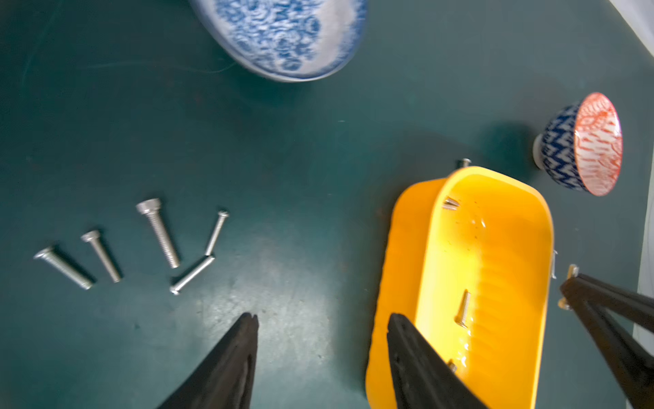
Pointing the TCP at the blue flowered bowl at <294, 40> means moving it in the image up.
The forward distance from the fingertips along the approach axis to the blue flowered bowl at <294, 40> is 15.6 centimeters.
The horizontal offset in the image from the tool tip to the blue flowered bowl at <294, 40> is 2.4 centimeters left.
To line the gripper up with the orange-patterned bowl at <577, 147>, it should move 28.7 centimeters right and 2.0 centimeters up.
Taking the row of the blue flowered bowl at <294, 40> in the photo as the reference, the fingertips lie below it.
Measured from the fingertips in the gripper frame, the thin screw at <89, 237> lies 14.9 centimeters left, 0.1 centimeters up and 5.7 centimeters forward.
